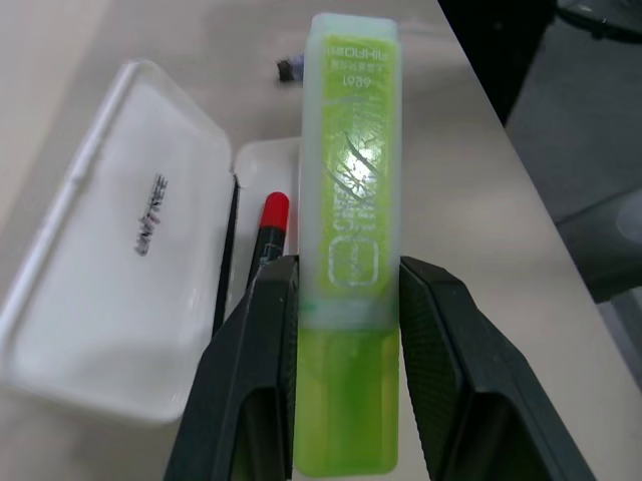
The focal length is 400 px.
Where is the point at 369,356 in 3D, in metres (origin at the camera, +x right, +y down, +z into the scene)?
(0.011, 0.026, 0.089)

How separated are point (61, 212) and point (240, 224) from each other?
0.12 m

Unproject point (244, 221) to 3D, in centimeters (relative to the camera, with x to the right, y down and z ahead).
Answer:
(-5.0, -1.4, 26.0)

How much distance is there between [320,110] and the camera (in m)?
0.10

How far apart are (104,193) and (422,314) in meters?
0.15

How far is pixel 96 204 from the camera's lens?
0.17 metres

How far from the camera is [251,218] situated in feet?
0.87

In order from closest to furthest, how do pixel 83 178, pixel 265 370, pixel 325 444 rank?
1. pixel 265 370
2. pixel 325 444
3. pixel 83 178

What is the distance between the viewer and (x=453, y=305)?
71 millimetres

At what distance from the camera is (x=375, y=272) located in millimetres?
90

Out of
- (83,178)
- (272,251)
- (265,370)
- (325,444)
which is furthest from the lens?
(272,251)

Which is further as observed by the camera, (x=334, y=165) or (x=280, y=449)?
(x=334, y=165)

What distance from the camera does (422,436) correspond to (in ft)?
0.25

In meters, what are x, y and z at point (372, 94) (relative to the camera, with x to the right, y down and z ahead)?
(0.013, -0.036, 0.097)

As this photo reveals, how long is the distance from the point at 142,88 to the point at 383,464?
21.4cm

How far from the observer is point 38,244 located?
0.459 ft

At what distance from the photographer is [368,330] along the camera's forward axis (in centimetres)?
8.9

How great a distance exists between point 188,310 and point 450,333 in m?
0.17

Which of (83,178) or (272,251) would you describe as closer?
(83,178)

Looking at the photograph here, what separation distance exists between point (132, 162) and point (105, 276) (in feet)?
0.20

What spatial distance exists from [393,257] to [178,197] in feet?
0.53

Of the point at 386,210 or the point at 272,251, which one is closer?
the point at 386,210

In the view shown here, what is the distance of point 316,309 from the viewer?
0.293 feet
